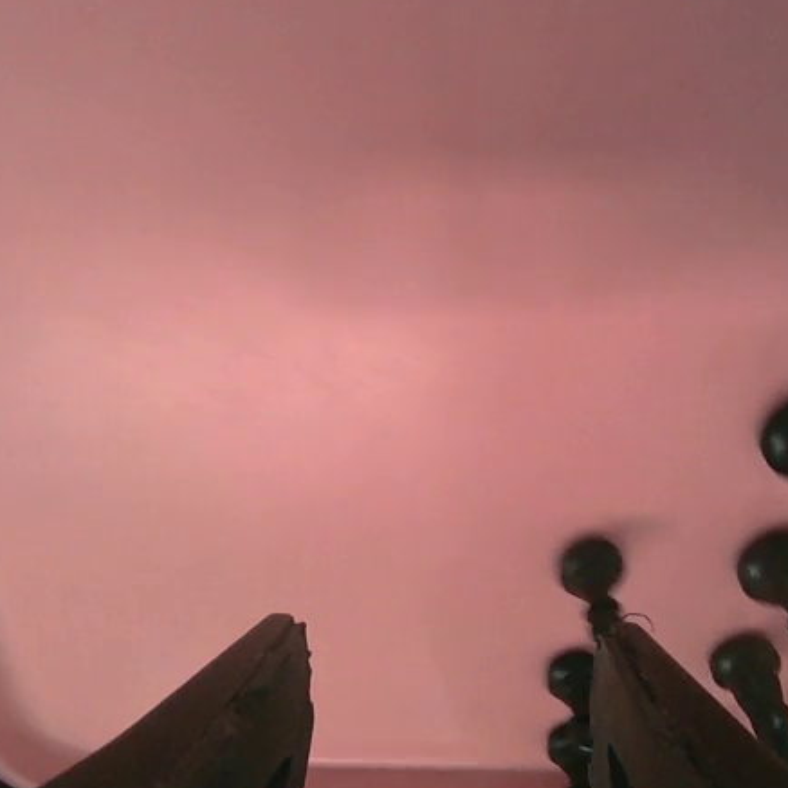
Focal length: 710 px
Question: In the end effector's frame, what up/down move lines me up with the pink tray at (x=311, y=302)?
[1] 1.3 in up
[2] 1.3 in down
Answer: 1

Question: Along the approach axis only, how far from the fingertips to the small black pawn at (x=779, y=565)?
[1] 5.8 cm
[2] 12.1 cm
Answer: 1

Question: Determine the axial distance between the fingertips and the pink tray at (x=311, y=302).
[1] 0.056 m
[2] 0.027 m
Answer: 1

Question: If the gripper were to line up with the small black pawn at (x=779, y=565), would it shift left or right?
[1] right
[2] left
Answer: 1

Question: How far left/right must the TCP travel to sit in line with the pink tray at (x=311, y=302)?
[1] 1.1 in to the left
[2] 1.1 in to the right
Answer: 1

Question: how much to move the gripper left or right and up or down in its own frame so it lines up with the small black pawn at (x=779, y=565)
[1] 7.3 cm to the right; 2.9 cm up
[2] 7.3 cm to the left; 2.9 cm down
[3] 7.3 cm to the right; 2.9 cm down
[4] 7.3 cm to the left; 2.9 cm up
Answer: 3

